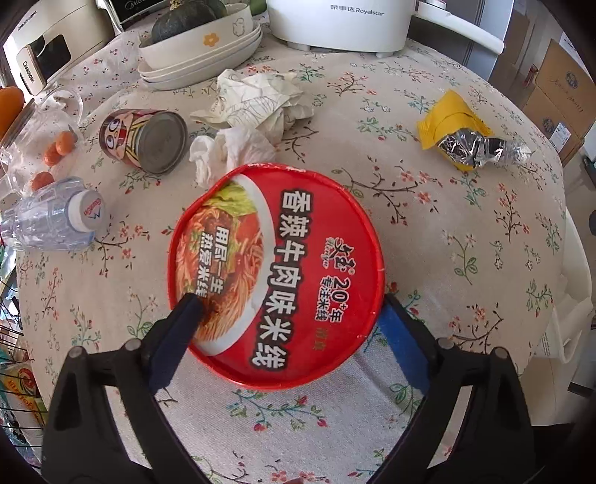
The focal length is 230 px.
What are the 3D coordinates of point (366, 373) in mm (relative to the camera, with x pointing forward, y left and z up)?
(100, -41, -73)

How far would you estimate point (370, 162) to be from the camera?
0.500 ft

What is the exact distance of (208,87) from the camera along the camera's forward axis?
0.21 m

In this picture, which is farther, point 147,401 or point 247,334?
point 247,334

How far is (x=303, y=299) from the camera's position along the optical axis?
0.311ft

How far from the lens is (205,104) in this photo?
0.660ft

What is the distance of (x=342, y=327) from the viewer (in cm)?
9.0

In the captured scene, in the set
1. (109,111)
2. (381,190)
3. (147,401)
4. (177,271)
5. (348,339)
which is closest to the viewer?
(147,401)

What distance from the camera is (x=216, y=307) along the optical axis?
102 millimetres

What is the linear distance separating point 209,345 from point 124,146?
15.1 centimetres

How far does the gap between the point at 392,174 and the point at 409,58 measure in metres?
0.27

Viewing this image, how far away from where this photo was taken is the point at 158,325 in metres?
0.08

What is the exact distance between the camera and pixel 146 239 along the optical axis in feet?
0.47

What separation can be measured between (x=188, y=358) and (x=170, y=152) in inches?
5.87

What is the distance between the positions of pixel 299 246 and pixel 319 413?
90mm

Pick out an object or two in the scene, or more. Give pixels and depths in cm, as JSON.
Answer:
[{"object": "red noodle bowl", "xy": [276, 276], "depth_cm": 9.9}, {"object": "counter", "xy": [447, 231], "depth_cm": 12.7}]

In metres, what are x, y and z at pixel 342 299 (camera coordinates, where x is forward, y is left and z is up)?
(0.093, -0.023, -0.028)
